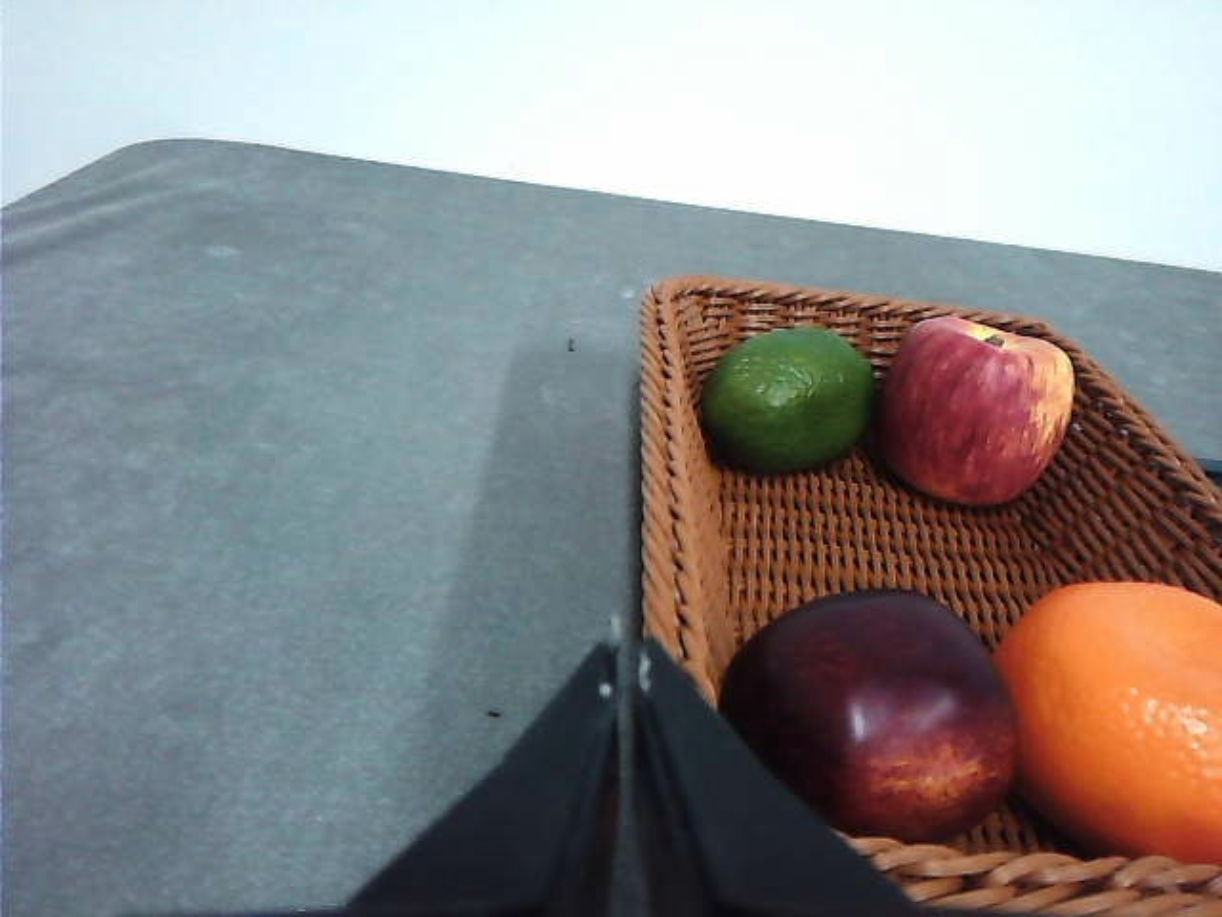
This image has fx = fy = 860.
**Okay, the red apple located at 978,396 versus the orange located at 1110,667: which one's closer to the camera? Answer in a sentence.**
Measured from the camera, the closer of the red apple located at 978,396 and the orange located at 1110,667 is the orange.

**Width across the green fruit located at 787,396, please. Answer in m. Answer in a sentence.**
The true width of the green fruit located at 787,396 is 0.069 m.

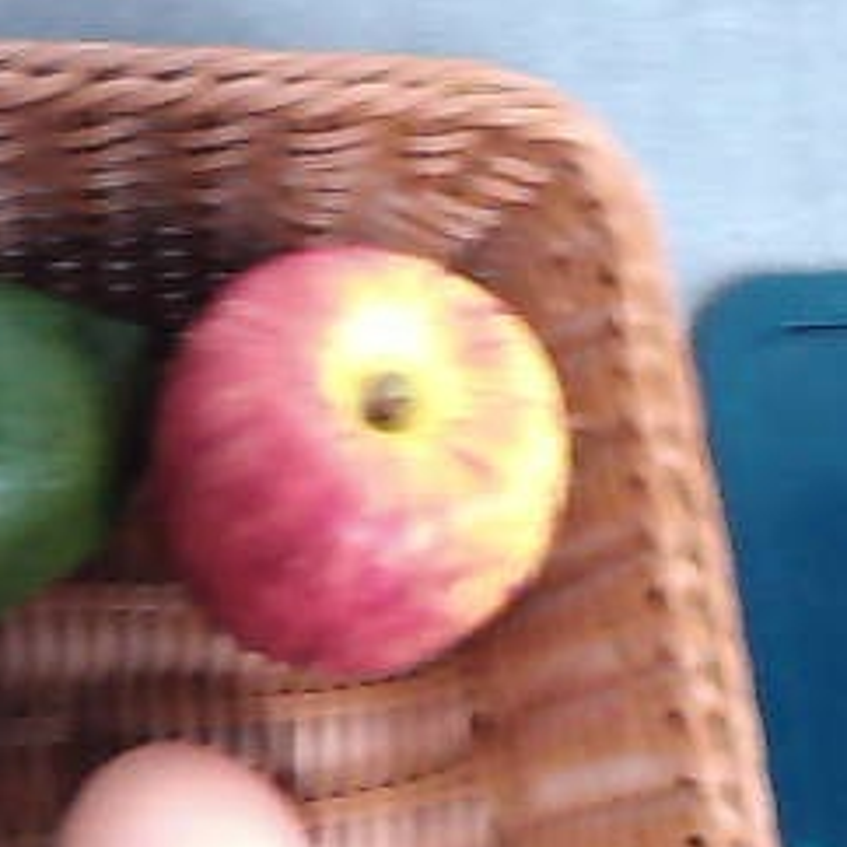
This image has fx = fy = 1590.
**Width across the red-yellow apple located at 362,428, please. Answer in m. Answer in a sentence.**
The true width of the red-yellow apple located at 362,428 is 0.067 m.

